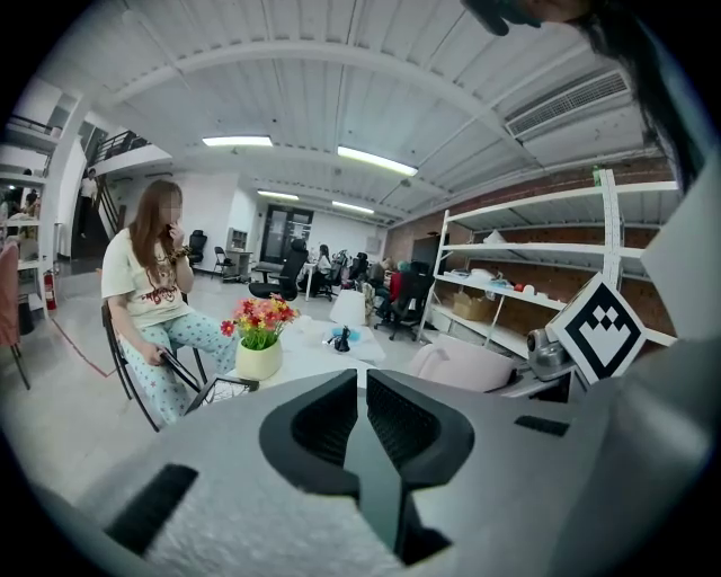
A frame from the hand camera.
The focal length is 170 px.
Q1. how far away is point column 457, row 295 from the camera in this shot
Answer in feet. Round it.
A1. ~6 ft.

Q2. Tell me how far into the scene point column 439, row 292 sits, measured from the camera. Answer in feet. Round it.
A2. ~10 ft.

Q3. Looking at this photo, what's the depth of point column 278, row 151 in feet? Round it.
A3. ~8 ft.

Q4. what depth is point column 283, row 343 at
Answer in feet. Round it.
A4. ~3 ft.

Q5. Is distance camera to point column 249, row 370 smaller than 2 ft?
A5. Yes.

